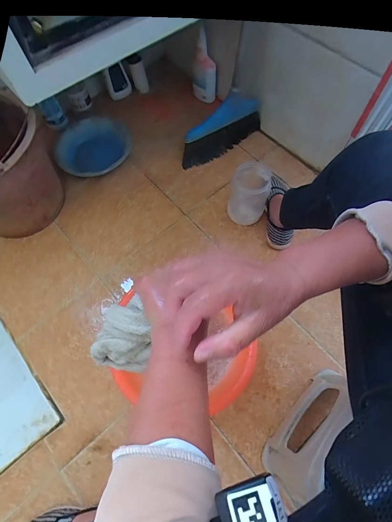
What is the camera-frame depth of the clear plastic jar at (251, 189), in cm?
75.3
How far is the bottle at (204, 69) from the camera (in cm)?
86.2
